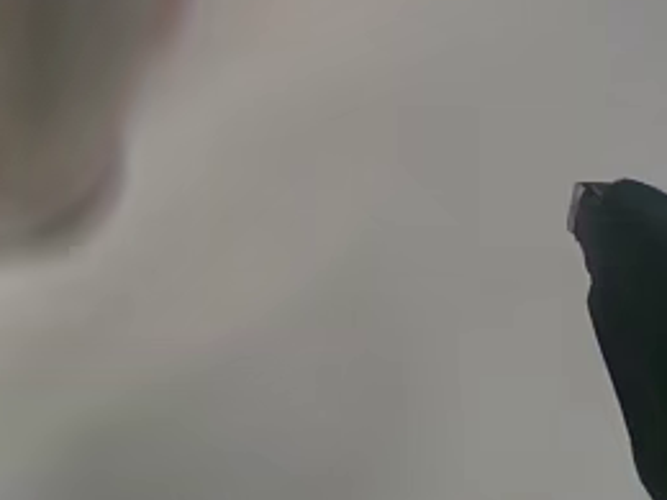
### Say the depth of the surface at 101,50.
I'd estimate 14.9 centimetres.

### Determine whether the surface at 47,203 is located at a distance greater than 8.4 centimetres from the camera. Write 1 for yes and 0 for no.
1

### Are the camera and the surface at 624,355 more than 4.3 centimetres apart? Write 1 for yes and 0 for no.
1

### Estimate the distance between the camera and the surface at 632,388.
Maybe 9.7 centimetres.

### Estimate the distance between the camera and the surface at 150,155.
Around 21.5 centimetres.

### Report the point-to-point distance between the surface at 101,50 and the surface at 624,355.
roughly 8.8 centimetres

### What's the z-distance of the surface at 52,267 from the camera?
It's 19.6 centimetres away.

